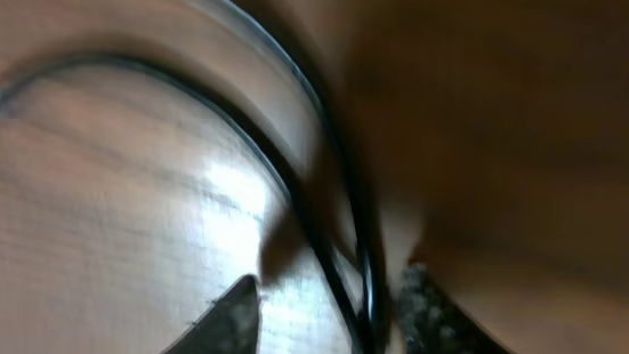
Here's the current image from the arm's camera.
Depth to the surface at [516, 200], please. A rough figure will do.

About 8 cm.

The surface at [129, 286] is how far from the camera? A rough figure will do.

About 11 cm.

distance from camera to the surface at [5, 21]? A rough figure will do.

About 8 cm.

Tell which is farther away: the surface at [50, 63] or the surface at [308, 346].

The surface at [308, 346].

